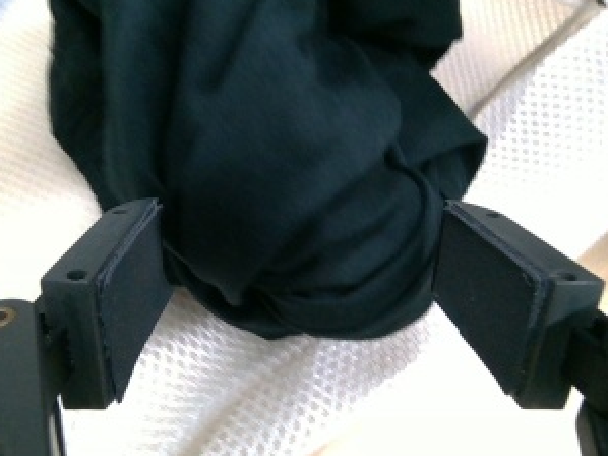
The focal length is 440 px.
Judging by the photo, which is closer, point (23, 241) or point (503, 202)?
point (23, 241)

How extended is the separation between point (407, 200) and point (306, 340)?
0.073 metres

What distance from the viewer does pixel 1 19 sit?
18.0cm

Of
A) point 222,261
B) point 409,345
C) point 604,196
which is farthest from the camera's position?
point 604,196

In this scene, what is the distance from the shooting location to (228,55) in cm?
8.4

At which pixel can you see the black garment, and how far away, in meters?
(269,139), 0.083 meters

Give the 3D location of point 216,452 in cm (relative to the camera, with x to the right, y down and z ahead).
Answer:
(-2.5, 6.5, 12.5)

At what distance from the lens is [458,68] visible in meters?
0.240

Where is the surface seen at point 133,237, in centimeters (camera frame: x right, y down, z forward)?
(-3.2, 0.2, 8.1)

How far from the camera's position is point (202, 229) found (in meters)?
0.090

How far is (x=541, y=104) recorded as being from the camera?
0.194 metres

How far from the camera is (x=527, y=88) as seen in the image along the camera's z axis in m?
0.195

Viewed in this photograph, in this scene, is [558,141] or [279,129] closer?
[279,129]

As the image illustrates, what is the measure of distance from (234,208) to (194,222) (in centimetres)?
1.0

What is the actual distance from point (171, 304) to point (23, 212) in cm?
6.3

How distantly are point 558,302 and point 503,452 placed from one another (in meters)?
0.118

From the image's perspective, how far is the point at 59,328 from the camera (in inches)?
2.62

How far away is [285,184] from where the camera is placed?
84mm
